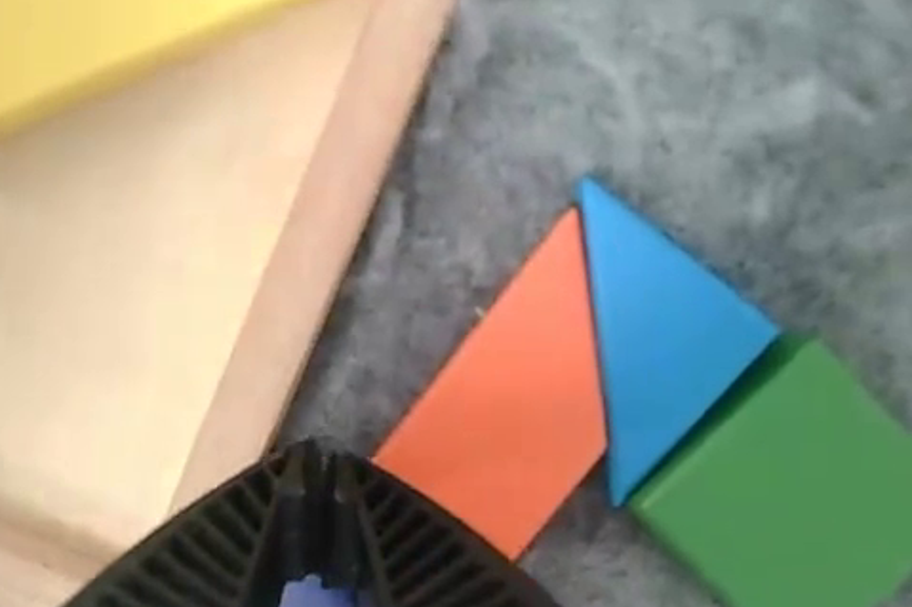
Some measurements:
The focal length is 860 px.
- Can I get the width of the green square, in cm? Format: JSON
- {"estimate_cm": 3.6}
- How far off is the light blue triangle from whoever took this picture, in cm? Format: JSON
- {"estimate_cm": 12.0}
